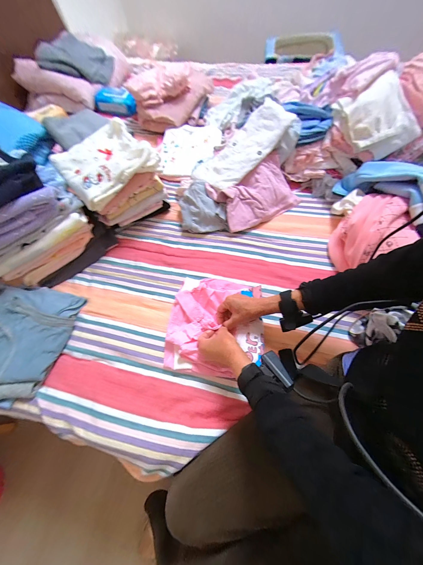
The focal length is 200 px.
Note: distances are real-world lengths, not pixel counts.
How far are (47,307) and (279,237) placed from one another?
0.670m

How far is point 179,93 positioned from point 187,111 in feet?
0.237

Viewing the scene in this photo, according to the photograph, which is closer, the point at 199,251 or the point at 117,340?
the point at 117,340

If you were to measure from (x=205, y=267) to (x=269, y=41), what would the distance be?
205.1 cm

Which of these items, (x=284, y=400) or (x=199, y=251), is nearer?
(x=284, y=400)

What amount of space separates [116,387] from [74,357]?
13.6cm

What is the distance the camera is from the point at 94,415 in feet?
1.399

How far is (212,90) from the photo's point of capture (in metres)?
0.932

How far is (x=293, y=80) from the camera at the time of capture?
89.6 cm

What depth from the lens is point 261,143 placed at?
0.636m

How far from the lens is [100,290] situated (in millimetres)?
577

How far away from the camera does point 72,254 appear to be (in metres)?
0.591

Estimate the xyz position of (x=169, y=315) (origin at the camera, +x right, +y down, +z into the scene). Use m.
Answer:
(-0.111, 0.086, 0.534)

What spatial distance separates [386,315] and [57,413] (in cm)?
70.1

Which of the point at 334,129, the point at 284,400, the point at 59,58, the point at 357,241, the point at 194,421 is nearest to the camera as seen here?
the point at 284,400

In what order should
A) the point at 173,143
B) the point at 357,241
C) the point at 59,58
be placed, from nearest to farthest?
1. the point at 357,241
2. the point at 173,143
3. the point at 59,58

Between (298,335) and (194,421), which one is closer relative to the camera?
(194,421)

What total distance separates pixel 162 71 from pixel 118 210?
0.696 metres

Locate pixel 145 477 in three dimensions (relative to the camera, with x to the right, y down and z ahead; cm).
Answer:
(-12.8, 37.6, 39.0)

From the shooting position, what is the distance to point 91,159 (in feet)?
1.915

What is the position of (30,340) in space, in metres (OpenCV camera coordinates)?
(-0.434, 0.138, 0.483)

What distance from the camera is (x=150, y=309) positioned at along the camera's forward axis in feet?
1.782

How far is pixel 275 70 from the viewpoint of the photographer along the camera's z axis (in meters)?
1.112
